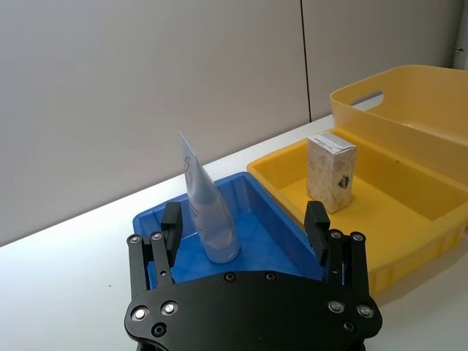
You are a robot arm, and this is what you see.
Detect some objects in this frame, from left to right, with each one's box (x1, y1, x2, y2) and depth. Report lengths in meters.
1. blue plastic tray: [133, 173, 323, 282]; 0.395 m
2. clear plastic tube: [180, 134, 240, 263]; 0.332 m
3. yellow plastic tray: [247, 129, 468, 293]; 0.384 m
4. small beige box: [306, 132, 357, 212]; 0.369 m
5. yellow plastic tray: [331, 66, 468, 184]; 0.528 m

